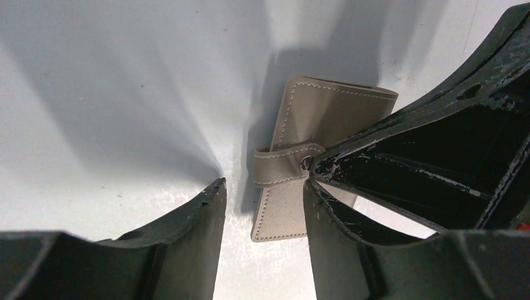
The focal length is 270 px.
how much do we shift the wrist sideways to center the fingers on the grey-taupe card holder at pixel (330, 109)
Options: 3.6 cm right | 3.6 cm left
3.6 cm right
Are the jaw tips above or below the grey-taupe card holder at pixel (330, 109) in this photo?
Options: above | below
below
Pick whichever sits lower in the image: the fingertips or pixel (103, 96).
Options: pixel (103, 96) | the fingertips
the fingertips
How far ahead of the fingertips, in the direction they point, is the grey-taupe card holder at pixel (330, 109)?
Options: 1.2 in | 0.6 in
1.2 in
